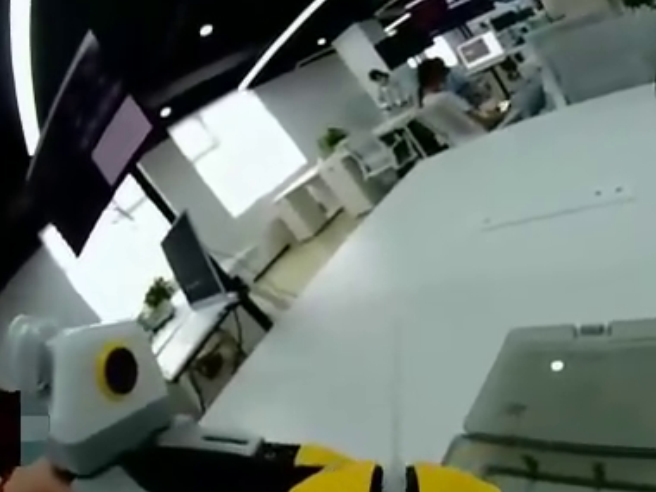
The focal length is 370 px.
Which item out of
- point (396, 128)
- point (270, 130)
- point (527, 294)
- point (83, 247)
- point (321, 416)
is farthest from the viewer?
point (270, 130)

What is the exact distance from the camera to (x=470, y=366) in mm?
336

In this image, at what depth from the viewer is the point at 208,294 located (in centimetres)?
93.5

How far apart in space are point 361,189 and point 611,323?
3.844m

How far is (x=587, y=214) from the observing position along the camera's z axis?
1.308 feet

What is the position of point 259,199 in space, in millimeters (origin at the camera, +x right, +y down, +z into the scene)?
(-1042, -717, 5476)

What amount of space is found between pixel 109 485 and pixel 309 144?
20.209ft

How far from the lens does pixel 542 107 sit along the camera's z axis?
1.770 metres

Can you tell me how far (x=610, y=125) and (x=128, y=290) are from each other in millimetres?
4927

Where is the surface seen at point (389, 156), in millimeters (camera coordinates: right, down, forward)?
(591, -918, 3596)

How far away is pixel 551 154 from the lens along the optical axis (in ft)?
2.064

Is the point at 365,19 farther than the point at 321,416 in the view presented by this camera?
Yes

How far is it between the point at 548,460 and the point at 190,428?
0.747 ft

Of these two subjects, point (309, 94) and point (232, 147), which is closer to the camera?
point (232, 147)

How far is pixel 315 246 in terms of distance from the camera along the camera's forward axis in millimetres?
4707

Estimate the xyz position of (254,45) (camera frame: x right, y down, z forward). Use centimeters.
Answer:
(-118.5, -295.8, 476.1)

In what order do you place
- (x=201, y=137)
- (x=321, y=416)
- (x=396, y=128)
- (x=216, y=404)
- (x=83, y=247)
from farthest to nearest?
(x=201, y=137), (x=396, y=128), (x=83, y=247), (x=216, y=404), (x=321, y=416)

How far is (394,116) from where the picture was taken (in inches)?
159.84

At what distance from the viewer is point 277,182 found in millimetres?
5648

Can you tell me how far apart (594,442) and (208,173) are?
18.110 ft

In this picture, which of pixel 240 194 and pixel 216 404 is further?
pixel 240 194

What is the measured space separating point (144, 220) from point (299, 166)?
8.425ft

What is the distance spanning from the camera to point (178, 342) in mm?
901
